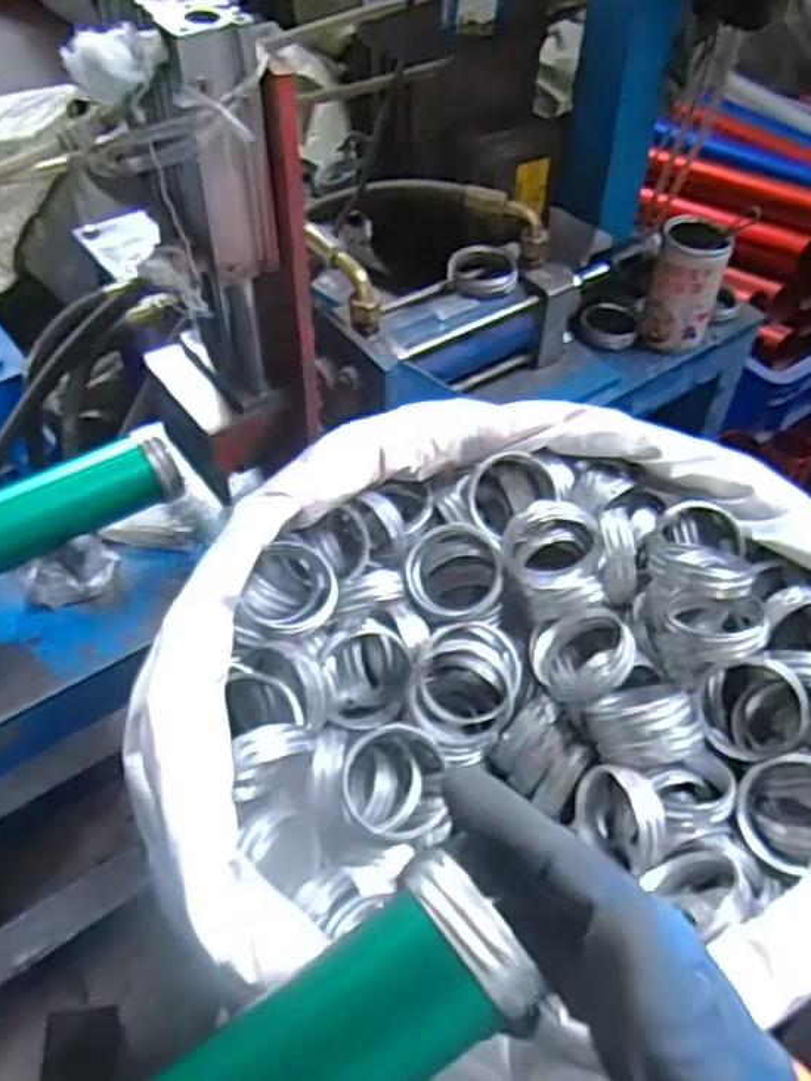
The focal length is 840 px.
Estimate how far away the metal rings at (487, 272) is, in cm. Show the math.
Endpoints: (447, 272), (518, 272)
Physical size ≈ 6.1 cm
Size in pixels = 518 - 447 = 71 px
Depth = focal length · physical size / size in pixels = 840 · 6.1 / 71 = 72.2 cm
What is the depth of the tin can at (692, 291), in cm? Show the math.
Endpoints: (701, 217), (669, 352)
Physical size ≈ 13.1 cm
Size in pixels = √((701 - 669)² + (352 - 217)²) = 139 px
Depth = focal length · physical size / size in pixels = 840 · 13.1 / 139 = 79.2 cm
